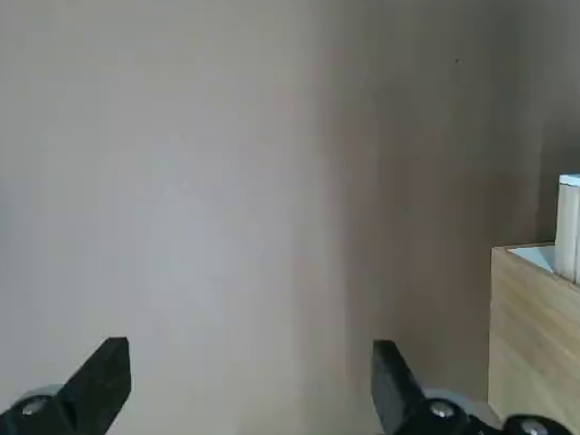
**Based on this photo, what's the distance between the spot at (x=70, y=368) and the spot at (x=127, y=383)? Use meters.**
0.594 meters

**Distance from camera: which is greater, the spot at (x=574, y=269) or the spot at (x=176, y=348)?**
The spot at (x=176, y=348)

**Estimate the distance that separates the spot at (x=176, y=348) and the spot at (x=253, y=342). Use meters.**
0.117 meters

**Q: distance between the spot at (x=161, y=43) and the spot at (x=574, y=269)? Use meters.**
0.563 meters

**Depth to the spot at (x=161, y=43), please. Use meters.**
0.539 meters

**Is the camera more than 0.4 meters away from the spot at (x=70, y=368)? Answer yes or no.**
Yes

**is the spot at (x=127, y=383) further away than 0.1 meters from cam
Answer yes or no.**
Yes

**What's the depth to the spot at (x=438, y=364)? Use meters.**
0.652 meters

